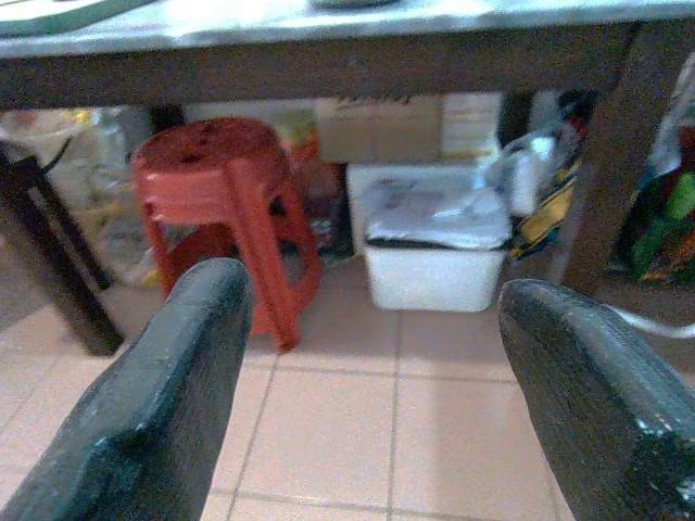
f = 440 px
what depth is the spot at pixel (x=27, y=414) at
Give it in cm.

Roughly 95.2 cm from the viewpoint.

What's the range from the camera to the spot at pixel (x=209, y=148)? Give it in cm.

The depth is 86.9 cm.

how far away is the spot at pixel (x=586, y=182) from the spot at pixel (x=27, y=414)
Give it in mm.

About 1180 mm apart.

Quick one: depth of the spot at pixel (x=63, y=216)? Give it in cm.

Roughly 110.5 cm from the viewpoint.

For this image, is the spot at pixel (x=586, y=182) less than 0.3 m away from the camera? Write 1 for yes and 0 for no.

0

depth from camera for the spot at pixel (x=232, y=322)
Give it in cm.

The spot at pixel (x=232, y=322) sits about 8.5 cm away.

